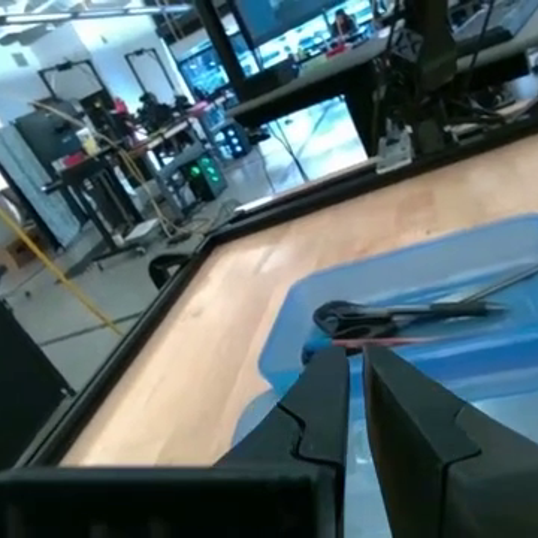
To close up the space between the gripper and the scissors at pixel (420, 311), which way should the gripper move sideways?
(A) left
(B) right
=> B
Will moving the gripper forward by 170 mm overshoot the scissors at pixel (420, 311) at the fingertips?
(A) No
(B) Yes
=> A
